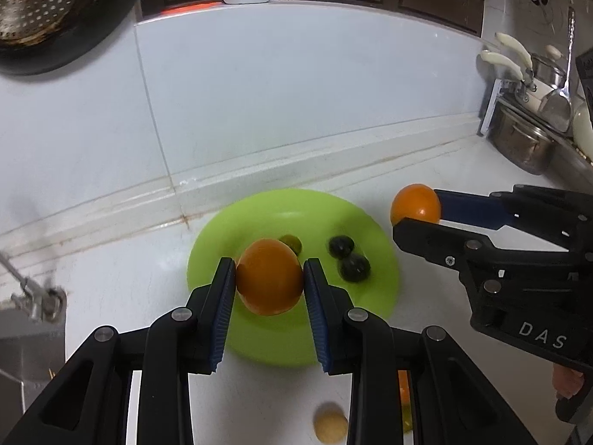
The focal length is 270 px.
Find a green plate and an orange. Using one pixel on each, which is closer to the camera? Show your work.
Green plate: at (280, 340), depth ≈ 20.5 cm
Orange: at (268, 270), depth ≈ 11.1 cm
Comparison: 11.1 < 20.5
Closer: orange
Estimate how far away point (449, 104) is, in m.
0.43
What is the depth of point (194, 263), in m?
0.26
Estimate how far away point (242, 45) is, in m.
0.24
